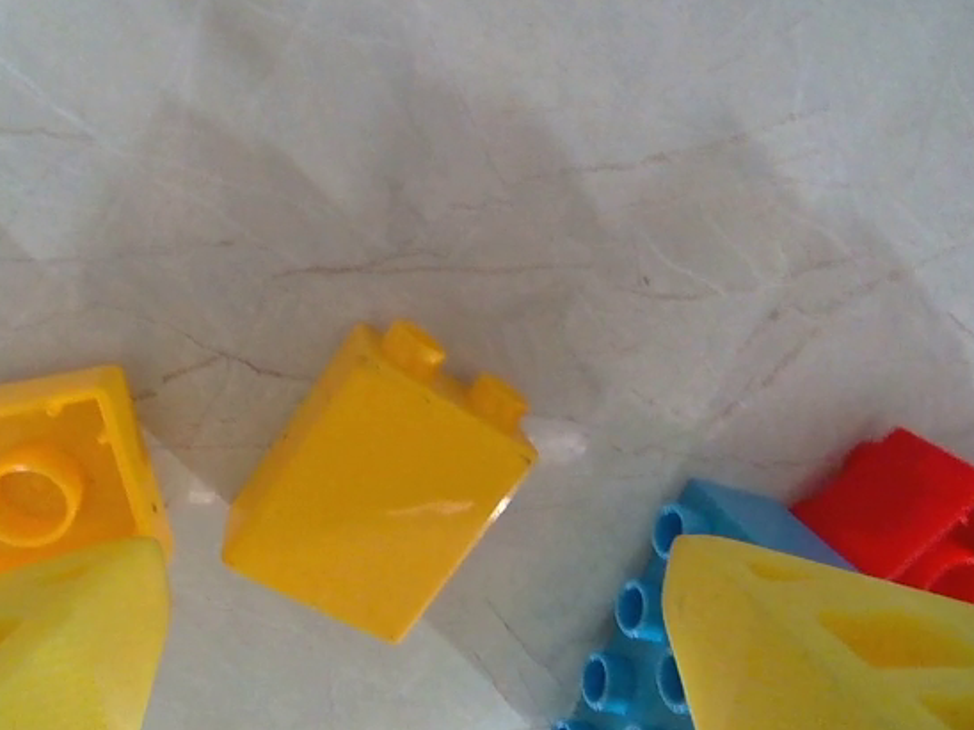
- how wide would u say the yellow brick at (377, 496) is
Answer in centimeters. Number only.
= 3.3
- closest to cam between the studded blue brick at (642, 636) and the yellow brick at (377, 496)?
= yellow brick
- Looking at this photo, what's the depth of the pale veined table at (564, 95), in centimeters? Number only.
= 10.3
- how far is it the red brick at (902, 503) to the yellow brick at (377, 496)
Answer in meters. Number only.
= 0.086
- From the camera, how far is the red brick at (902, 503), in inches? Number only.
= 4.4
